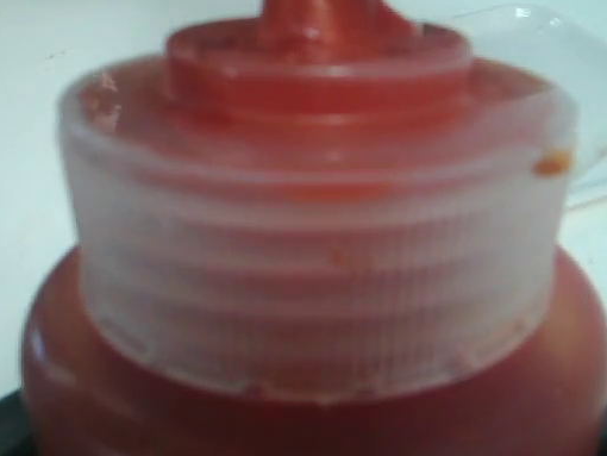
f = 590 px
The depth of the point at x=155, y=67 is 44 centimetres.
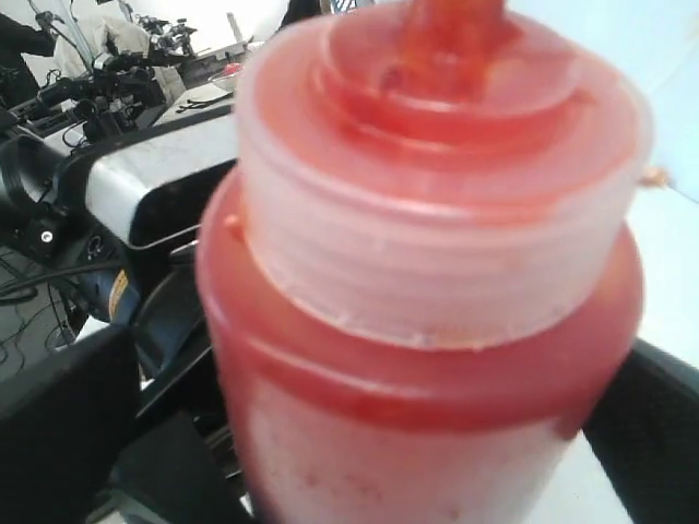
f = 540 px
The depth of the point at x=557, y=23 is 68 centimetres.
